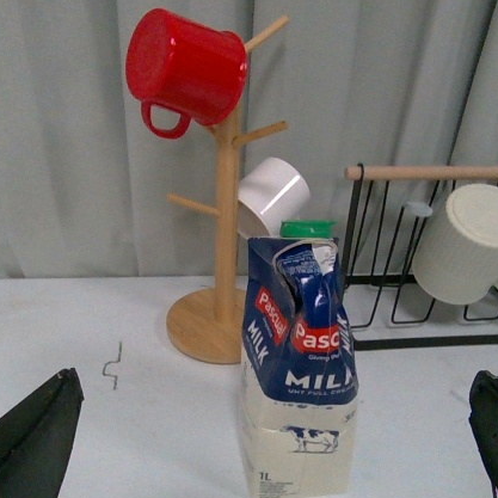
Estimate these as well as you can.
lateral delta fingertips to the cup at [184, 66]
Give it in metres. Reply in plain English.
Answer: Lining my fingers up with the cup at [184, 66] takes a sideways move of 0.036 meters left.
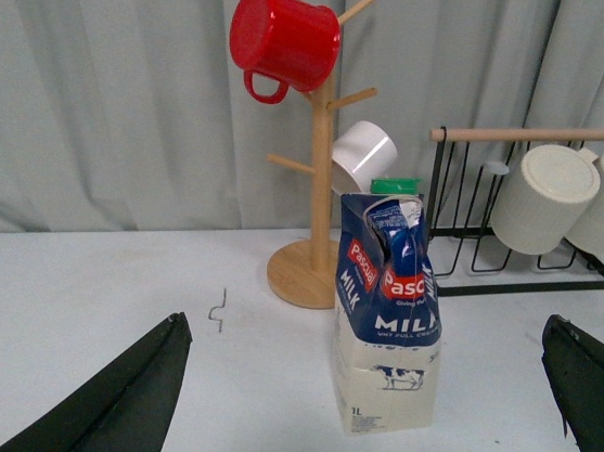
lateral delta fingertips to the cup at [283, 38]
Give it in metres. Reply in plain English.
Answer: Lining my fingers up with the cup at [283, 38] takes a sideways move of 0.036 meters left.
